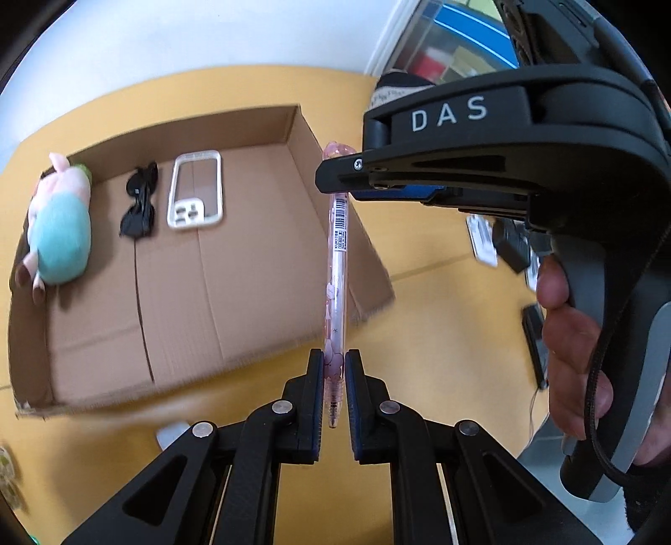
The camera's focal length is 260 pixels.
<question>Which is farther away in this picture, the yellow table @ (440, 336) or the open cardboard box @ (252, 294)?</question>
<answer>The yellow table</answer>
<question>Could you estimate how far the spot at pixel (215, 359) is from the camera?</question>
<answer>24.8 centimetres</answer>
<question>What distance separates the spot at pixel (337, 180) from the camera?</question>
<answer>12.1 centimetres</answer>
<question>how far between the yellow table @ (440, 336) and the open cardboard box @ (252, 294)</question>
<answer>26.6 centimetres</answer>
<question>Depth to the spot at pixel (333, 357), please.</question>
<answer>12.4 centimetres</answer>
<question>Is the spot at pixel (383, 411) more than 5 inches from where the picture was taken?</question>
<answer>No</answer>
